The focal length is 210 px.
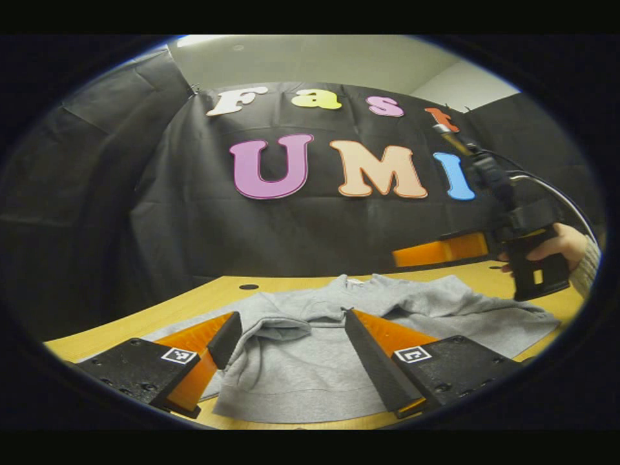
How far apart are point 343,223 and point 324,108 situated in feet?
1.759

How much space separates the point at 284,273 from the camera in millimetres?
659

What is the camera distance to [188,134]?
2.128 feet

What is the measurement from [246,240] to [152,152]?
0.594 meters

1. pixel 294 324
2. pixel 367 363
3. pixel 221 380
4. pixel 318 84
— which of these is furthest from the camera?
pixel 318 84

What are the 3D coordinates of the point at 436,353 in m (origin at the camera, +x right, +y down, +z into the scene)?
(0.058, 0.061, 0.064)

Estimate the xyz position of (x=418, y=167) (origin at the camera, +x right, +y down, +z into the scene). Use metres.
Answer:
(0.430, -0.288, 0.694)

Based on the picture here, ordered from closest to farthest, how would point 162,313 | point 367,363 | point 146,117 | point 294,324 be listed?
point 367,363 < point 294,324 < point 162,313 < point 146,117

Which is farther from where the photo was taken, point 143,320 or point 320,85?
point 320,85

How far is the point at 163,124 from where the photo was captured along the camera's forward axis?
59.7 centimetres

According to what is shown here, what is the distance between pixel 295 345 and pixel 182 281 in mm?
610

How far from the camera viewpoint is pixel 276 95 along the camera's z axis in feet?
2.245

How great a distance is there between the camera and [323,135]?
678mm

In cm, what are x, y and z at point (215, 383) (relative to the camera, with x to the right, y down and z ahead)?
(-7.6, 14.5, 11.4)

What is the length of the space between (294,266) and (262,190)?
0.983ft

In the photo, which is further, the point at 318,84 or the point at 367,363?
the point at 318,84

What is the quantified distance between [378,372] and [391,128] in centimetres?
89.8

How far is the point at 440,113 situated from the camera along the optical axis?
73.6 cm

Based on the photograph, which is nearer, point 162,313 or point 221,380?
point 221,380

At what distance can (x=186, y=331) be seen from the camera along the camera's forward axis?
3.67 inches

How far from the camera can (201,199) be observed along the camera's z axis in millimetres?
642

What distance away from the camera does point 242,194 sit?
65.1 centimetres

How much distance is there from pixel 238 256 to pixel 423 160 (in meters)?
0.818
